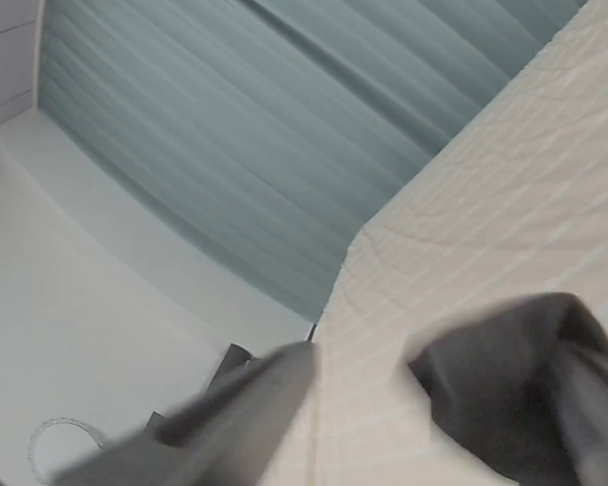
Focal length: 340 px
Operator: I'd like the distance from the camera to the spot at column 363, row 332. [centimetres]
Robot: Around 84.2 centimetres
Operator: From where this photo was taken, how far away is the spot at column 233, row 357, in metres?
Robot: Around 2.440 metres
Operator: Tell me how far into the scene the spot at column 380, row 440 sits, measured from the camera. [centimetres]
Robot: Around 53.0 centimetres
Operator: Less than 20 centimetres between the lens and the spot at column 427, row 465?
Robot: No
